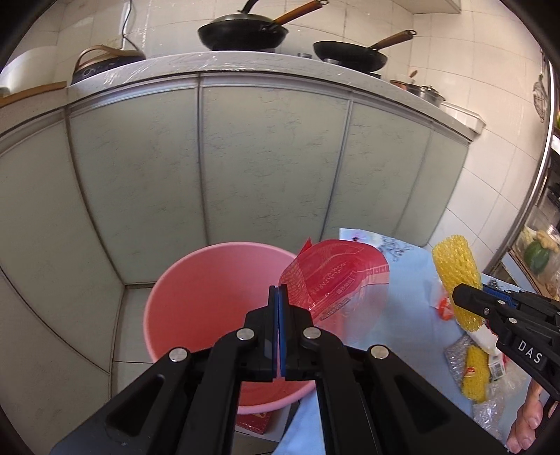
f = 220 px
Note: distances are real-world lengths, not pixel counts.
(1) Compute the norm of the vector from the spot at pixel x=392, y=260 to the spot at pixel x=253, y=290. Say it as you would aloud.
Solution: twenty-three centimetres
(2) Tell me the distance from the viewpoint to the spot at pixel x=159, y=134. Say it as you would aloud.
Solution: forty-two centimetres
(3) Less than 20 centimetres between the lens and the spot at pixel x=319, y=172?
Solution: no
(4) Estimate depth: the spot at pixel x=315, y=94. Say it as you would aloud.
Solution: forty-six centimetres
(5) Estimate depth: the spot at pixel x=253, y=290. Say it as you would aloud.
Solution: thirty-five centimetres
